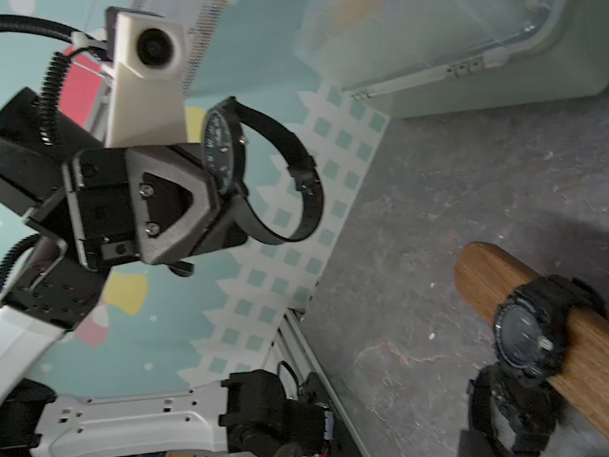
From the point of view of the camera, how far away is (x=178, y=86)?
0.29 metres

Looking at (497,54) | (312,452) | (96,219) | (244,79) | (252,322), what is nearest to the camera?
(96,219)

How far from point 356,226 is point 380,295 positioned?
170 millimetres

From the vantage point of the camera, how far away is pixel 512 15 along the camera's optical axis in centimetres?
32.2

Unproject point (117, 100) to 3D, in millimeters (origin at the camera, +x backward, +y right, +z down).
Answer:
(-278, -109, -71)

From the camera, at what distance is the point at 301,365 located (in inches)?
29.26

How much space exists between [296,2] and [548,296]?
670 millimetres

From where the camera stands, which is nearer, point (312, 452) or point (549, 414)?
point (549, 414)

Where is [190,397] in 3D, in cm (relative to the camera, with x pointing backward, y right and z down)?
(-52.9, -12.9, 18.8)

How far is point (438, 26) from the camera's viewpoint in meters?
0.38

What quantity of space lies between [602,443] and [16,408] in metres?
0.56

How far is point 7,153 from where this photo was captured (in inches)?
12.61

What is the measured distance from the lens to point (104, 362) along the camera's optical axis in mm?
815

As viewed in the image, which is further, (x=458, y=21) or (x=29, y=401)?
(x=29, y=401)

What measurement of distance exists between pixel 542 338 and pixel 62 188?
0.34 meters

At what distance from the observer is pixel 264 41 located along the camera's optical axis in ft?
2.48

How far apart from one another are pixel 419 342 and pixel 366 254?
21.0cm

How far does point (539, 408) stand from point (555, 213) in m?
0.17

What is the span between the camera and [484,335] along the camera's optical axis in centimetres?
40.0

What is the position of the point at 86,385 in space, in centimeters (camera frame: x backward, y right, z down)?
(-81.7, -37.4, 26.0)

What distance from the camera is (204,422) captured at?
1.668 ft

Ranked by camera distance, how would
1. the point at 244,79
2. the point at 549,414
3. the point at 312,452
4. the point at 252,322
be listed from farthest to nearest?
the point at 252,322 → the point at 244,79 → the point at 312,452 → the point at 549,414

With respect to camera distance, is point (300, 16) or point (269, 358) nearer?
point (300, 16)
